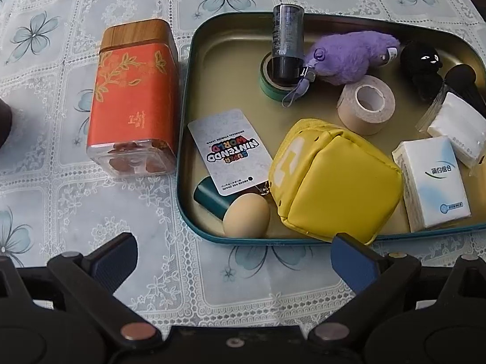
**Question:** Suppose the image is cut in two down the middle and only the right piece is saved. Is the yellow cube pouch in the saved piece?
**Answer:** yes

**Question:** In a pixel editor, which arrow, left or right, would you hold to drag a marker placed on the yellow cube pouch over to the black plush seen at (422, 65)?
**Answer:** right

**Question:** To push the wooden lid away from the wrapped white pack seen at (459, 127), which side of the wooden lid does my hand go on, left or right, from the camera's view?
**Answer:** right

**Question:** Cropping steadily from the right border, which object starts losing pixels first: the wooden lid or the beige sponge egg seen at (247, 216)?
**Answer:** the beige sponge egg

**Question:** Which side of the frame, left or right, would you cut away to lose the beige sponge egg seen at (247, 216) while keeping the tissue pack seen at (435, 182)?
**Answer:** left

